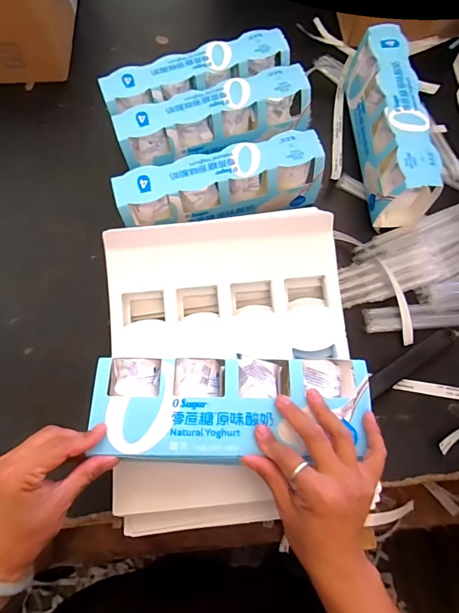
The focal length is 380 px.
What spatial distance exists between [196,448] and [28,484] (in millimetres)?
138

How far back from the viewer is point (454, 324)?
0.51 metres

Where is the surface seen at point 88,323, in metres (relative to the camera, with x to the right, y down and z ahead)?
(-0.191, 0.023, 0.517)

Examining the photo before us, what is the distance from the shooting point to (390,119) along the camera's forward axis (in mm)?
494

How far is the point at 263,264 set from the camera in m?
0.45

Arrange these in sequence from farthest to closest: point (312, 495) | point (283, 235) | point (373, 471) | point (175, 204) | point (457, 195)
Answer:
point (457, 195)
point (175, 204)
point (283, 235)
point (373, 471)
point (312, 495)

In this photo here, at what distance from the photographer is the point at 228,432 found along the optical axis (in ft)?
1.18

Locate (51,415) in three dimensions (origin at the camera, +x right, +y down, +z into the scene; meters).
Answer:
(-0.229, 0.140, 0.490)

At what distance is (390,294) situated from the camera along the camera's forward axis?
51.3cm

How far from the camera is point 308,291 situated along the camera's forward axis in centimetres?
47.2

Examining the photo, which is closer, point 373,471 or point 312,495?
point 312,495

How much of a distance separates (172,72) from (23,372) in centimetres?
45.4

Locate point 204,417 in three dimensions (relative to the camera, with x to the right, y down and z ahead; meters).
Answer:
(-0.024, 0.106, 0.363)

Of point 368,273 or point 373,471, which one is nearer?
point 373,471

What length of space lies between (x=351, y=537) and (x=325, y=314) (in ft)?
0.74

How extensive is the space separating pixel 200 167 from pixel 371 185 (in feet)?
0.81

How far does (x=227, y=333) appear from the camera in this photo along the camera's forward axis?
0.45m

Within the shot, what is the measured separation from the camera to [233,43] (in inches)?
21.12

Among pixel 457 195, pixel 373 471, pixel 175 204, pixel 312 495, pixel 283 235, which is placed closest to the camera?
pixel 312 495

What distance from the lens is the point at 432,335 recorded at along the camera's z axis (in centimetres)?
50.5

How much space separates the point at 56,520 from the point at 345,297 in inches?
16.44

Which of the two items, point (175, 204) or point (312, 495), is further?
point (175, 204)

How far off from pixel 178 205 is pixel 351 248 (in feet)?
0.84
